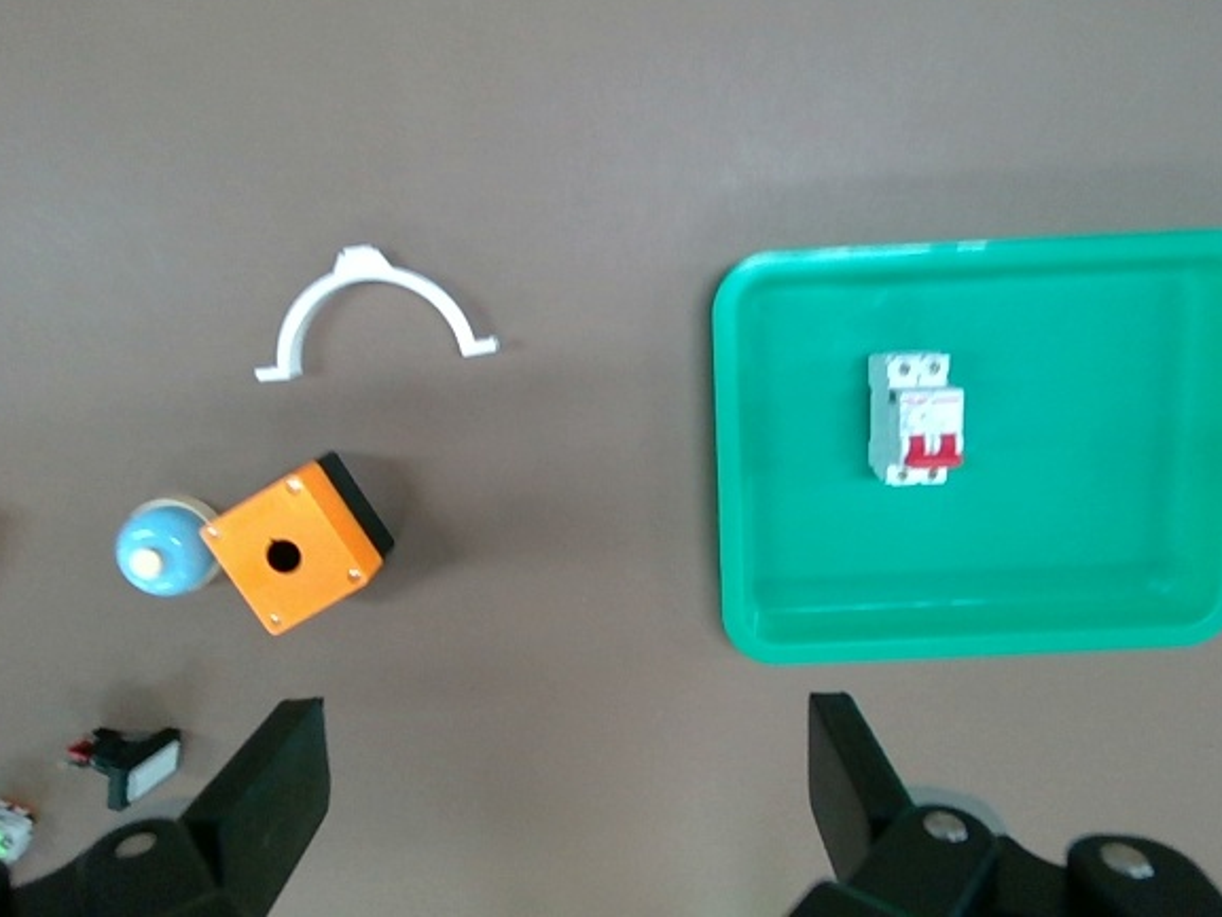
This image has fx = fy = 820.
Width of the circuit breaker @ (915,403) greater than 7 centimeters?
no
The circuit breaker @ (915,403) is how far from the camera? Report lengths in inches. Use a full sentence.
The distance between the lens and the circuit breaker @ (915,403) is 18.1 inches.
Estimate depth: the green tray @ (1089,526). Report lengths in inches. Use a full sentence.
In this image, the depth of the green tray @ (1089,526) is roughly 21.1 inches.
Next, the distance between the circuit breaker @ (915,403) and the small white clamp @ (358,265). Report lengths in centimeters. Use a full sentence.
distance from the circuit breaker @ (915,403) to the small white clamp @ (358,265) is roughly 33.8 centimeters
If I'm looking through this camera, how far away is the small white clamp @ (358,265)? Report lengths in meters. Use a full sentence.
The range from the camera to the small white clamp @ (358,265) is 0.497 meters.
